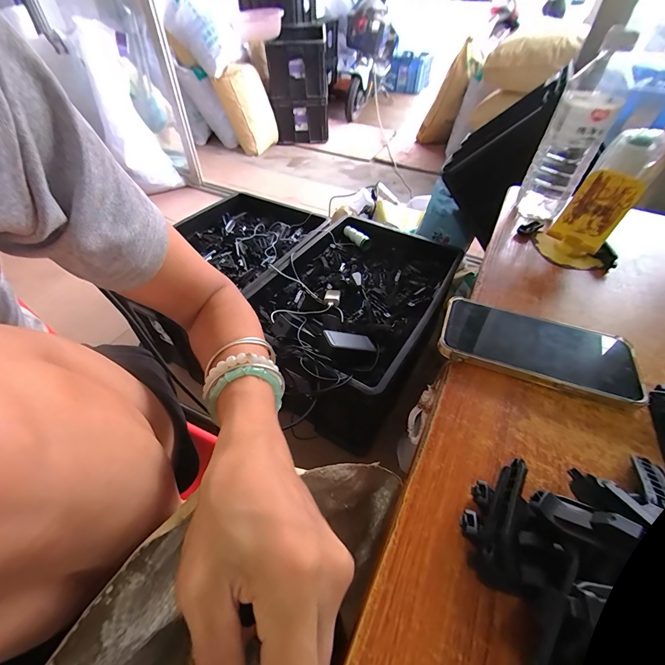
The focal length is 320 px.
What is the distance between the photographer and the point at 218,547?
12.6cm

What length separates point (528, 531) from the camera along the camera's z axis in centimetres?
19.4

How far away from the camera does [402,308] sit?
85.1 centimetres

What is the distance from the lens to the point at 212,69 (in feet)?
6.86

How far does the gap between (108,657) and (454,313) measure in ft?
1.19

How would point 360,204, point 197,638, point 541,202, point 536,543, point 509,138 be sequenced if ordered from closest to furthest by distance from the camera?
point 197,638 < point 536,543 < point 541,202 < point 509,138 < point 360,204

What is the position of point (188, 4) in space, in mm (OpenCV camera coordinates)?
(-884, -2012, 1960)

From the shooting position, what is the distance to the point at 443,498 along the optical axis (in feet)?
0.73

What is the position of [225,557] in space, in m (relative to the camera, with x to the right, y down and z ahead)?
(-0.042, 0.087, 0.124)

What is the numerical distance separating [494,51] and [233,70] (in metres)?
1.57

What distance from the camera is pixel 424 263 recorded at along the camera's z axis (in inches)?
38.70

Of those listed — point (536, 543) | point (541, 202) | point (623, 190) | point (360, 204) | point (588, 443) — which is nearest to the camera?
point (536, 543)

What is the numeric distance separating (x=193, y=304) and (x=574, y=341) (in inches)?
14.07

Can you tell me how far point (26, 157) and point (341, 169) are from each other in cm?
221.7

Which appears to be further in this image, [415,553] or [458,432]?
[458,432]

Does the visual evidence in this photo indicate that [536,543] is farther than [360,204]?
No

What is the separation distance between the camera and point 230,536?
0.13m

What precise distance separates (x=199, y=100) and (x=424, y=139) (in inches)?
65.27

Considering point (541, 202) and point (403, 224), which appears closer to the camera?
point (541, 202)

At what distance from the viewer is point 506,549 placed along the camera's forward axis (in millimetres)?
182

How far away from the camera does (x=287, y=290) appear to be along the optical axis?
34.83 inches

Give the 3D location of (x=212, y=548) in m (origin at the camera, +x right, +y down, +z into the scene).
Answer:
(-0.048, 0.086, 0.127)

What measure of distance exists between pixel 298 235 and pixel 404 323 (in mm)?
485
